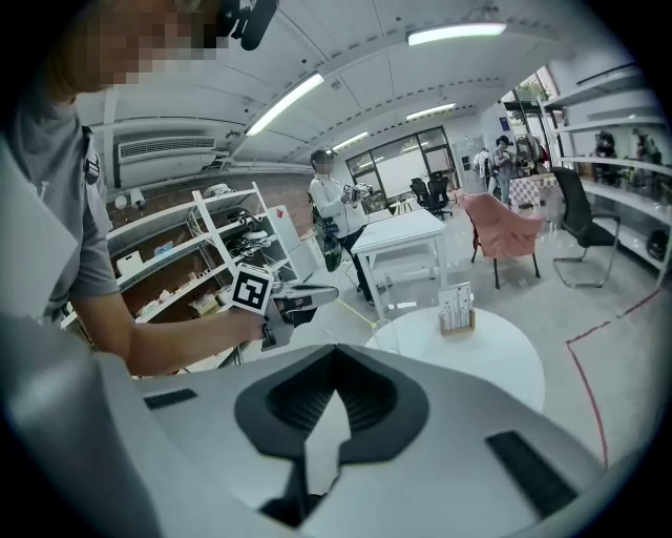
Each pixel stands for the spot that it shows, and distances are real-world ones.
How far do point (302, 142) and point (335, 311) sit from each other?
334.6cm

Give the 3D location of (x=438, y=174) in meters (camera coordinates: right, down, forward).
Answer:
(1.869, -1.787, 2.364)

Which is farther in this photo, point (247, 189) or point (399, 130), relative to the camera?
point (399, 130)

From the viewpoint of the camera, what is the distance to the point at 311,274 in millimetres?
2888

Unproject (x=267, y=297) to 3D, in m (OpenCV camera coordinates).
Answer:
(-0.106, 0.040, 0.229)

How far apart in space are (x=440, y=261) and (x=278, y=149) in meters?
3.481

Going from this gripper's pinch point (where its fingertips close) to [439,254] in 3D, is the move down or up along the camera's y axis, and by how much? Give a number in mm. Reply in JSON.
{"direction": "up", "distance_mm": 146}

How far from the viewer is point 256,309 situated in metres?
0.227

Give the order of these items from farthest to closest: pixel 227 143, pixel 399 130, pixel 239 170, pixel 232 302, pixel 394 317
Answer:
pixel 399 130 → pixel 239 170 → pixel 227 143 → pixel 394 317 → pixel 232 302

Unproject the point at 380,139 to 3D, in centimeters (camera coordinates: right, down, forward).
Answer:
(114.6, -347.6, 336.9)

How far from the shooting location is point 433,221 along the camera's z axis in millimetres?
864

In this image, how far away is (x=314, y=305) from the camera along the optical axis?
10.83 inches

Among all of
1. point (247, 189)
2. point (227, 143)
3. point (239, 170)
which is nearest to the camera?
point (227, 143)

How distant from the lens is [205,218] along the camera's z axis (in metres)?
1.326

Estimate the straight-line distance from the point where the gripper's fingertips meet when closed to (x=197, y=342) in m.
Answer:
0.251

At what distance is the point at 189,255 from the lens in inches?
62.01

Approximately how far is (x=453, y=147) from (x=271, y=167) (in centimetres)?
429.4

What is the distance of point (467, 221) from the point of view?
2220 mm

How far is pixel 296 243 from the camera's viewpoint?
267.8cm

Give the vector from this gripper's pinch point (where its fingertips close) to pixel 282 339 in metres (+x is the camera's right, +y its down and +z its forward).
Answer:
(-0.090, 0.069, 0.158)

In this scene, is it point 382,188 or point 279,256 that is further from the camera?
point 382,188

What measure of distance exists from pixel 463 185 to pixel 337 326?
176.23 inches

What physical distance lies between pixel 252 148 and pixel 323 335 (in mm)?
3112

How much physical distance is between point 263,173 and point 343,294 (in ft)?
9.590

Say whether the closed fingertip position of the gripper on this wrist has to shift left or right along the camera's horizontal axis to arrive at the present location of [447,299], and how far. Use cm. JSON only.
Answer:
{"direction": "right", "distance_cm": 28.8}

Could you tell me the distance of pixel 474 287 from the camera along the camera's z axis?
3.641 ft

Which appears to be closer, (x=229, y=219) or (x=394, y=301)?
(x=394, y=301)
